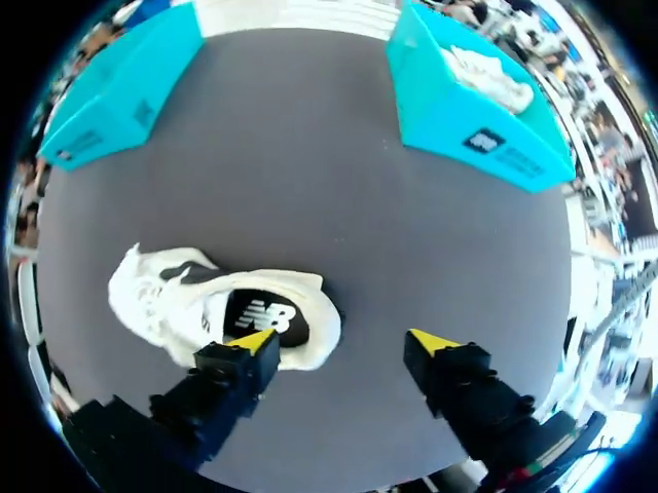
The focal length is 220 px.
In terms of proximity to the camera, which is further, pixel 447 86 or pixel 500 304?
pixel 500 304

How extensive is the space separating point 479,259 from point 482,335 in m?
0.130

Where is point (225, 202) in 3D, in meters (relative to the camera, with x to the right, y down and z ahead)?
(-0.142, -0.060, 0.230)

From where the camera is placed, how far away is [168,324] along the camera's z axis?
0.441ft

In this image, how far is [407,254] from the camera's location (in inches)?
10.62

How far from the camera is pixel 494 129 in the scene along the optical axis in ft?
0.645

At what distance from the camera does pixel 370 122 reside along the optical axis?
0.274 m

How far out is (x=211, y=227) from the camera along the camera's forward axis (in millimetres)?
225

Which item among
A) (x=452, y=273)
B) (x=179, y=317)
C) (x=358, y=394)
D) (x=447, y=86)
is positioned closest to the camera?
(x=179, y=317)

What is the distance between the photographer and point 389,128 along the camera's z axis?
0.279 metres

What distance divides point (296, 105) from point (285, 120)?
34mm

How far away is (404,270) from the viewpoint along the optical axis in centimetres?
26.8

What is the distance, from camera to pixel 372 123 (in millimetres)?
274

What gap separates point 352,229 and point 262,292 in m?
0.126

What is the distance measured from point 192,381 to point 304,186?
0.234 m

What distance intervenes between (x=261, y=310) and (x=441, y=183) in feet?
0.962

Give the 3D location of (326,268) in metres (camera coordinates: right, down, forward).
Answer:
(-0.019, 0.018, 0.249)

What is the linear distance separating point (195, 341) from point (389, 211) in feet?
0.836

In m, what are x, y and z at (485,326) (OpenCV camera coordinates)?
(0.239, 0.123, 0.292)

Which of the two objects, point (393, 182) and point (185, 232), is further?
point (393, 182)

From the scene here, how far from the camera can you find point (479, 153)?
26.1 cm

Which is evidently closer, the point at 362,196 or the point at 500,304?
the point at 362,196

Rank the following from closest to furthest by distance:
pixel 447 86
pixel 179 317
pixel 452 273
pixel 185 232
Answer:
pixel 179 317 → pixel 447 86 → pixel 185 232 → pixel 452 273
